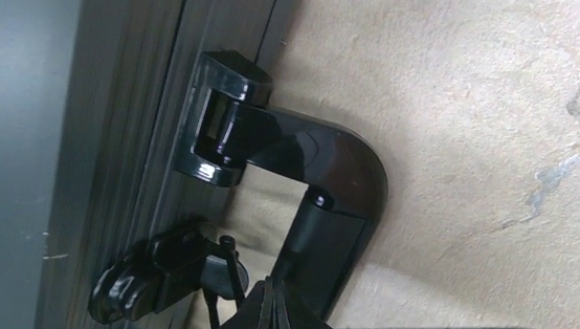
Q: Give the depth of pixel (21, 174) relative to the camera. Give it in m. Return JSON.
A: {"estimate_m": 0.099}
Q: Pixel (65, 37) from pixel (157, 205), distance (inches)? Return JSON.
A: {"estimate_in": 2.6}
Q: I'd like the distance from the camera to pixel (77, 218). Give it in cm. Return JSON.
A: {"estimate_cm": 11.3}
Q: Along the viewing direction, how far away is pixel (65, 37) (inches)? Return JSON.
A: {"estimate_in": 3.5}
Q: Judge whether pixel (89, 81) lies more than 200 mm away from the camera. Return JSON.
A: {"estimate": false}
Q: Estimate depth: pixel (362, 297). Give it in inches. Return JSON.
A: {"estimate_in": 6.7}
